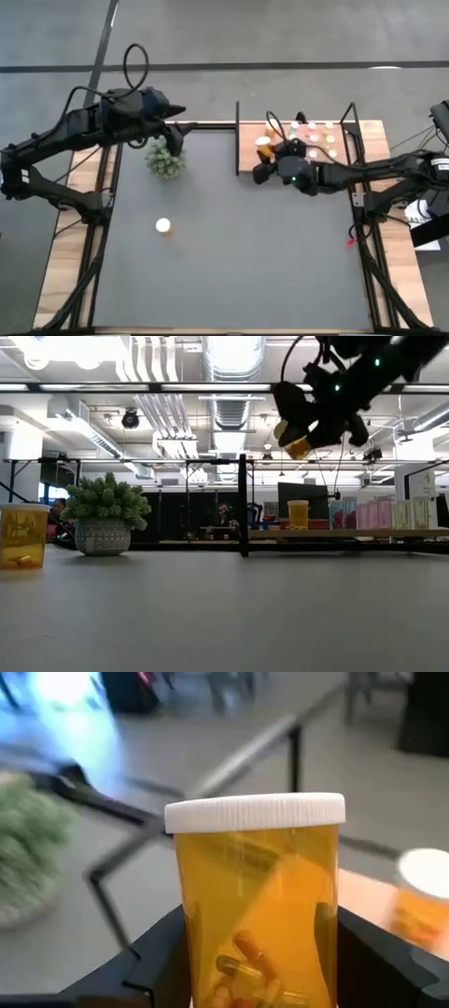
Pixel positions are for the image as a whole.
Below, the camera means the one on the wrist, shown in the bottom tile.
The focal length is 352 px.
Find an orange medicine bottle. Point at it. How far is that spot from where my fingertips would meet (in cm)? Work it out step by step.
Where the fingertips would meet: at (265, 922), depth: about 10.9 cm
Orange medicine bottle: at (257, 924), depth: about 7.9 cm
Forward = object depth - fingertip depth = 7.9 - 10.9 = -3.0 cm
Right of the fingertips: about -0.5 cm
Down from the fingertips: about -0.5 cm
Total distance = sqrt(forward^2 + right^2 + down^2) = sqrt((-3.0)^2 + (-0.5)^2 + (-0.5)^2) = 3.1 cm
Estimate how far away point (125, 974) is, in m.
0.065
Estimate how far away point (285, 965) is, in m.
0.081
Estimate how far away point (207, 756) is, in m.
2.533
